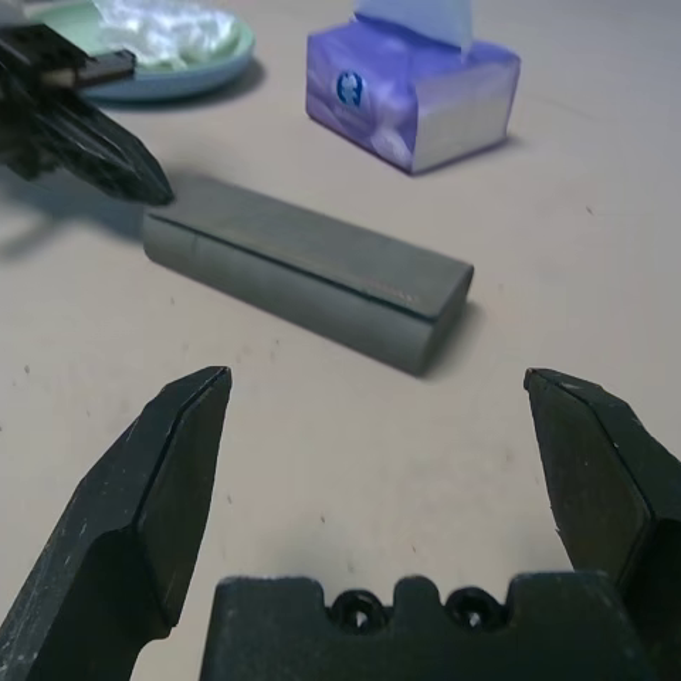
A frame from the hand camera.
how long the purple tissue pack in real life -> About 5.8 inches.
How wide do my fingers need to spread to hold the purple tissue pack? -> About 3.5 inches.
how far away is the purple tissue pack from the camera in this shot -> About 13.4 inches.
